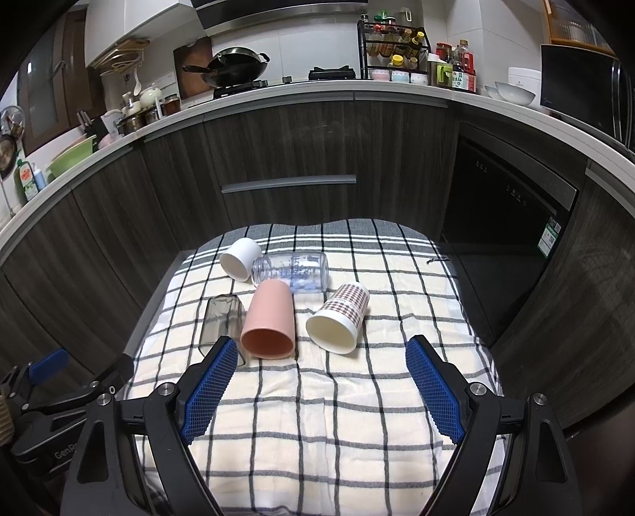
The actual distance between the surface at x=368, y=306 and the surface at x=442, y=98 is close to 84.9 cm.
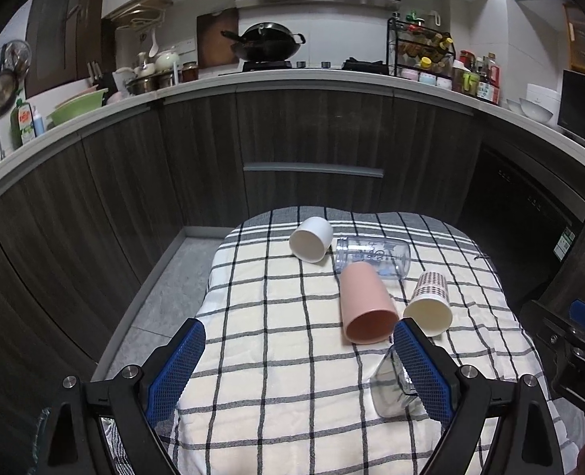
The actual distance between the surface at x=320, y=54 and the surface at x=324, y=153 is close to 74.8 cm.
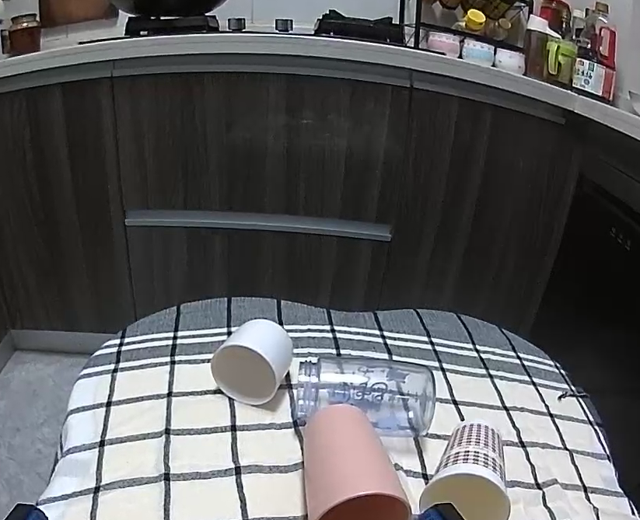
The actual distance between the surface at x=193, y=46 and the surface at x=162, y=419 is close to 73.1 cm.
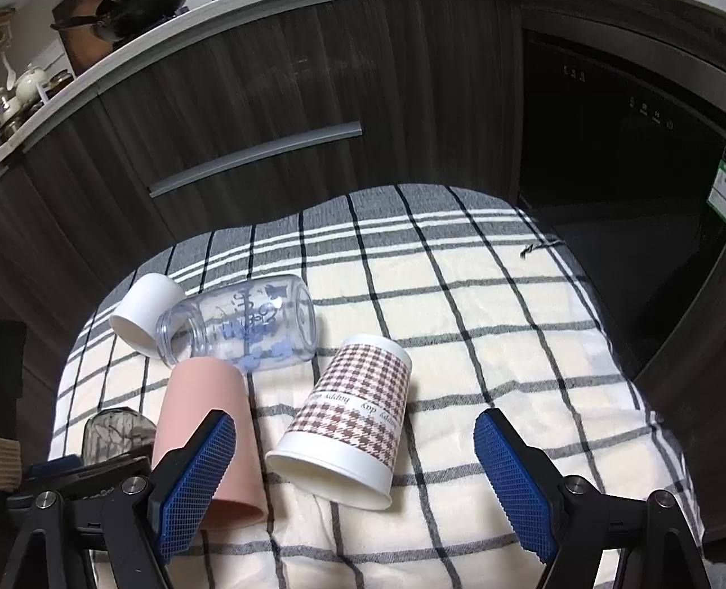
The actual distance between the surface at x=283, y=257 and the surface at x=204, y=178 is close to 61.4 cm.
